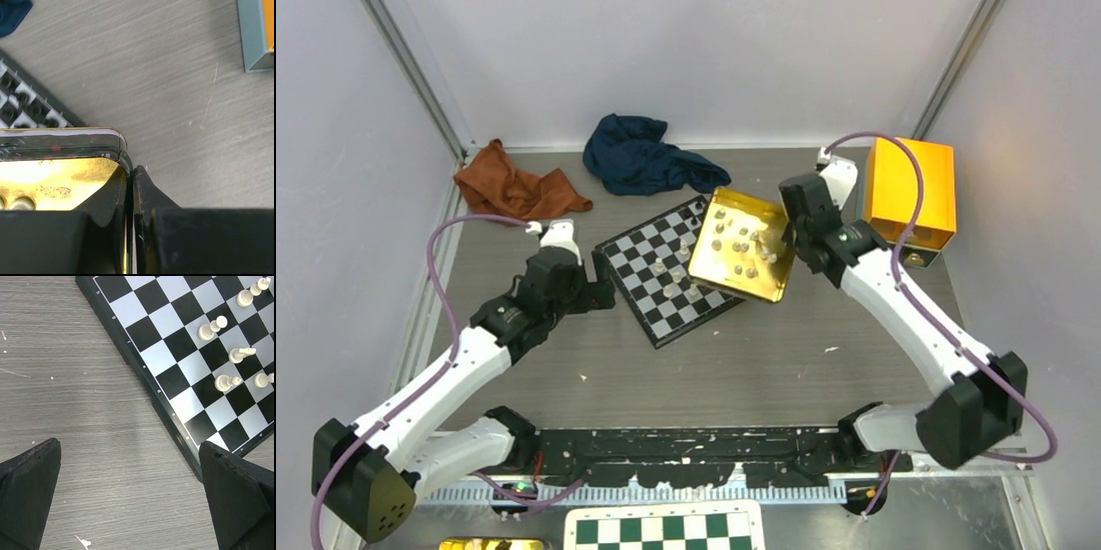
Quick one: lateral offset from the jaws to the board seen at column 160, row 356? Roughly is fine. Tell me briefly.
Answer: 33 mm to the right.
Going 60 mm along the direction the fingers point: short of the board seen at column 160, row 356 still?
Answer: Yes
